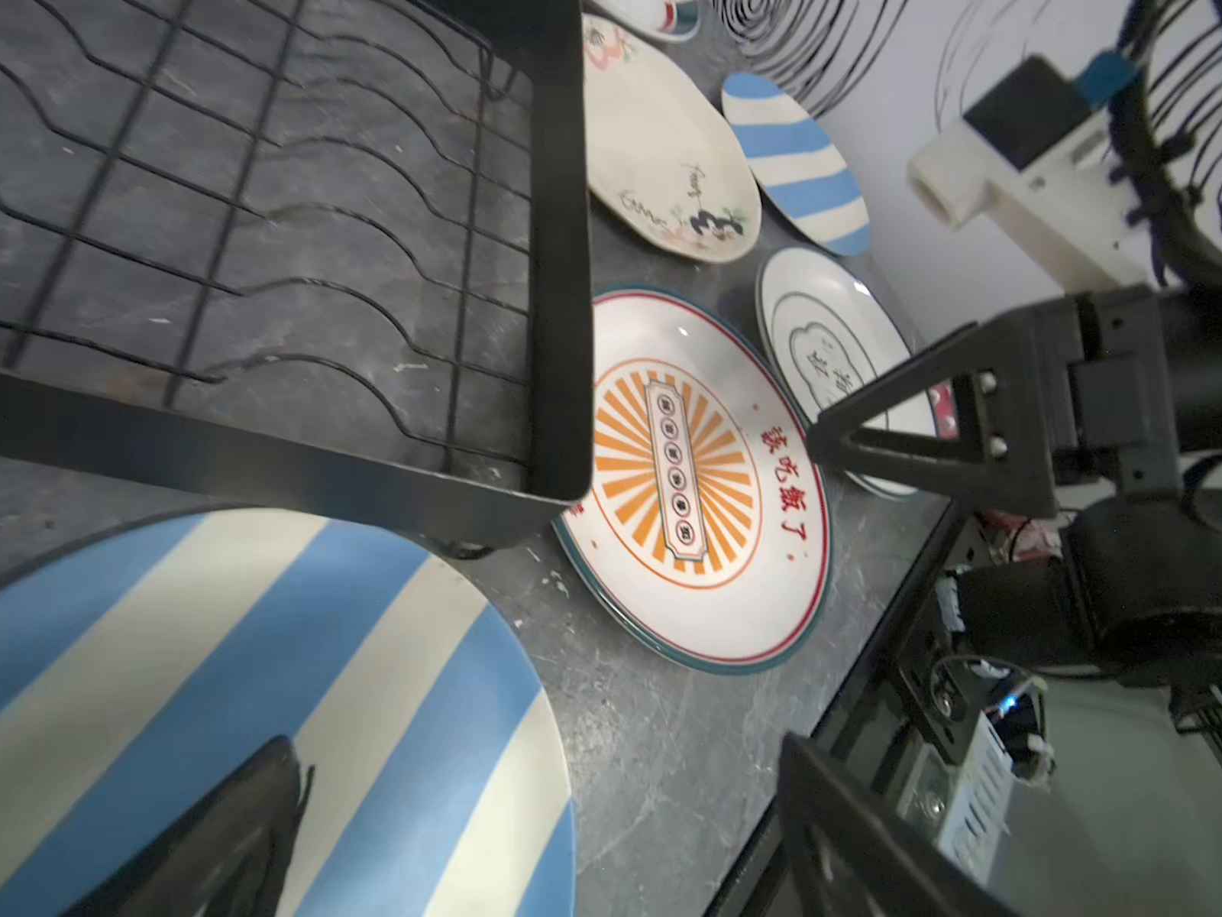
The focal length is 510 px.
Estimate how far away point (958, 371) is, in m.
0.182
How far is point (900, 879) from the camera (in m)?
0.062
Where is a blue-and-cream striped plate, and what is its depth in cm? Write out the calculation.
Location: (798, 166)
Endpoints: (735, 74), (857, 253)
Span in the image = √((857 − 735)² + (253 − 74)²) = 217 px
Actual span ≈ 20.0 cm
Depth = focal length × actual span / span in the image = 510 × 20.0 / 217 = 47.0 cm
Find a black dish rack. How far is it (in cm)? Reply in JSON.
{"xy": [202, 240], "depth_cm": 19.8}
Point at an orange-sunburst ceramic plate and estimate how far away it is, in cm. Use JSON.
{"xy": [696, 536], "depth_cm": 27.3}
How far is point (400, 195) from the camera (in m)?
0.254
